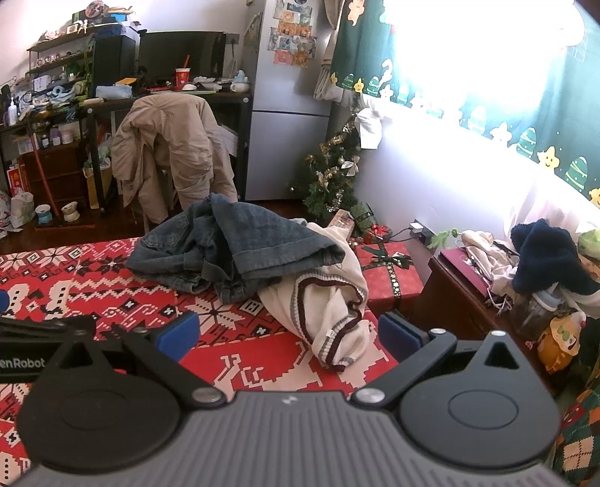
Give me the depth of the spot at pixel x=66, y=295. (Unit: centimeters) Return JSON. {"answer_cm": 41.3}
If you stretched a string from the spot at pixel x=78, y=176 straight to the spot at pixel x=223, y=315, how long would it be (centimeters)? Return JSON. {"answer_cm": 173.4}
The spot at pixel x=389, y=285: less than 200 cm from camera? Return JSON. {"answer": true}
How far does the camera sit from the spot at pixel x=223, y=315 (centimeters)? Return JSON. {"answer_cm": 45.6}
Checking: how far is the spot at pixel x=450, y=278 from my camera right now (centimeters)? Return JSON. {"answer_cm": 64.9}
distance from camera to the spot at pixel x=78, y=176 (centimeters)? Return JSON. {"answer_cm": 142.0}
